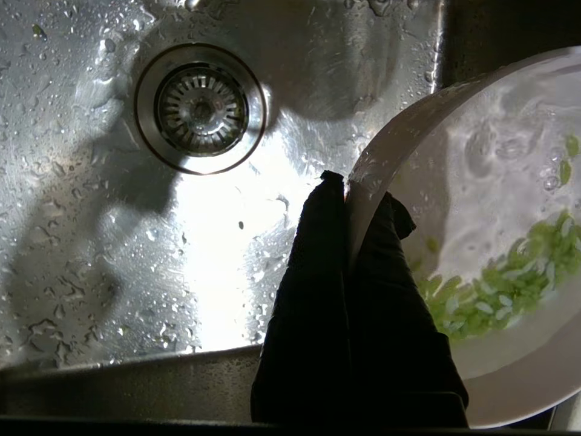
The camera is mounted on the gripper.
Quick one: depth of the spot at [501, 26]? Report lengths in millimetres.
About 287 millimetres.
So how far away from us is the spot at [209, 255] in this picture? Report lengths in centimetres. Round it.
About 42 centimetres.
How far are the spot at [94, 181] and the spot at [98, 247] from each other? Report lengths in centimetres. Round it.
Estimated: 7 centimetres.
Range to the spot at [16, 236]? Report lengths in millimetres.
377 millimetres, roughly.
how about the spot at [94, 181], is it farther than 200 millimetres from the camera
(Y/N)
Y
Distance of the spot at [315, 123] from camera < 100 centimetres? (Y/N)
Y
